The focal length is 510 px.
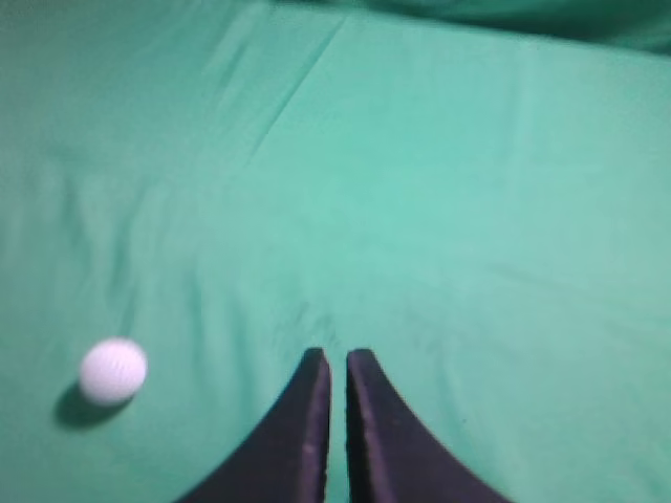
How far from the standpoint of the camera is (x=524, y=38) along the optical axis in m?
0.612

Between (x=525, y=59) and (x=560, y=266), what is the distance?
0.293m

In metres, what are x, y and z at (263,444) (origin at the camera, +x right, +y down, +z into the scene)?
(-0.011, 0.031, 0.077)

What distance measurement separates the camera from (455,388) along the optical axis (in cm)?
34.4

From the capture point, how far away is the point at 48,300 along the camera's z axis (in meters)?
0.400

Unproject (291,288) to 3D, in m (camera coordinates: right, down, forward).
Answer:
(-0.036, 0.044, 0.399)

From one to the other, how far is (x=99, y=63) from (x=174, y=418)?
0.482 meters

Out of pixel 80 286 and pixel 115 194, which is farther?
pixel 115 194

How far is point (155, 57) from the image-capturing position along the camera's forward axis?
0.641m

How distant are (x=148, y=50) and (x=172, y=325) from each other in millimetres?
417

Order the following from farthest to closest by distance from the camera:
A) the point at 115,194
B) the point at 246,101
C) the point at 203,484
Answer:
the point at 246,101
the point at 115,194
the point at 203,484

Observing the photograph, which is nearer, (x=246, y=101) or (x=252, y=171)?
(x=252, y=171)

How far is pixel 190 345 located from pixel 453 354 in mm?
187

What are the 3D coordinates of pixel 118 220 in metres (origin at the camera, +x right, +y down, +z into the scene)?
(-0.193, -0.011, 0.456)

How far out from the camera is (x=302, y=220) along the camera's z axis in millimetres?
446

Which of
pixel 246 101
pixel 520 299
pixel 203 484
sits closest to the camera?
pixel 203 484

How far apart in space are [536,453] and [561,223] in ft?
0.634

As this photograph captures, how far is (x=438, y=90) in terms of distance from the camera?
0.559 meters

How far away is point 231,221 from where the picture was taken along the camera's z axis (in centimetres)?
44.9

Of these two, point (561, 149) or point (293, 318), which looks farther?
point (561, 149)

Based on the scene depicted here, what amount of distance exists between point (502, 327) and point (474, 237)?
0.277 ft

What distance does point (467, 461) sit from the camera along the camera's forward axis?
12.42 inches

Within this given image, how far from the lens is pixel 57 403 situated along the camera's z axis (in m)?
0.345
